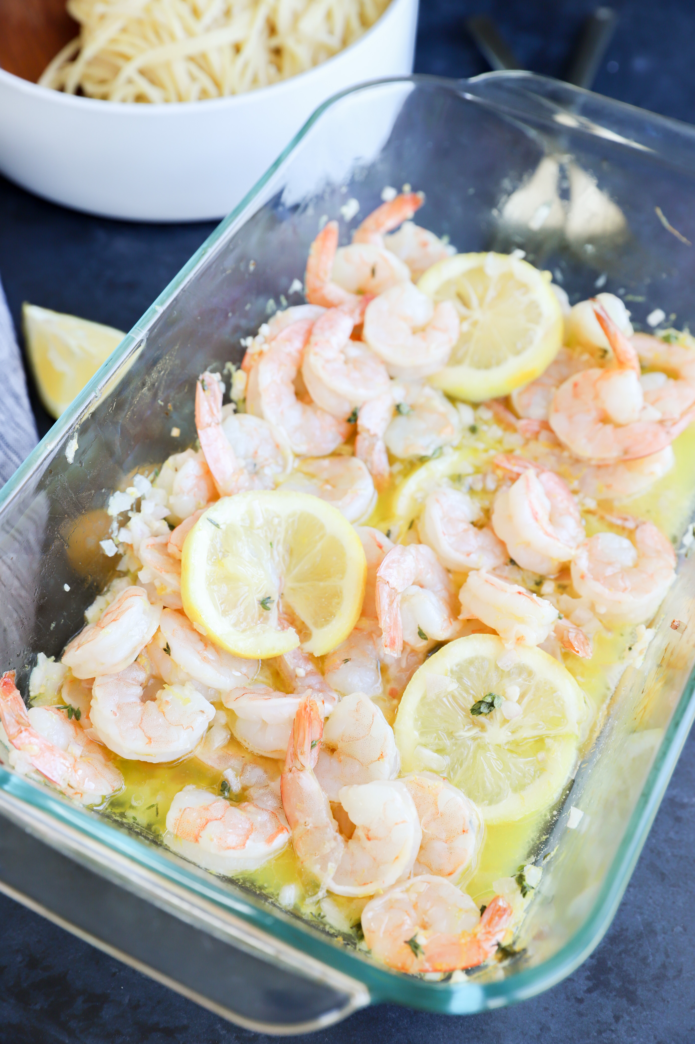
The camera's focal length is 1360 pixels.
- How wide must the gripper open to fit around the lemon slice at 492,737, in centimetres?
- Looks like 6.1 cm.
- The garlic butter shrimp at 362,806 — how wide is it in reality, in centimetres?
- roughly 3.9 cm
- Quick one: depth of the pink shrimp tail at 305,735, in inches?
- Depth: 16.6 in.
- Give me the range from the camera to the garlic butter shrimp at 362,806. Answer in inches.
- Around 16.4 in.
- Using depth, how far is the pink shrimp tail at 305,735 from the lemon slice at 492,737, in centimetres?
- I get 6.9 cm.
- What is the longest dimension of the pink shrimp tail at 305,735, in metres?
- Maybe 0.025 m.
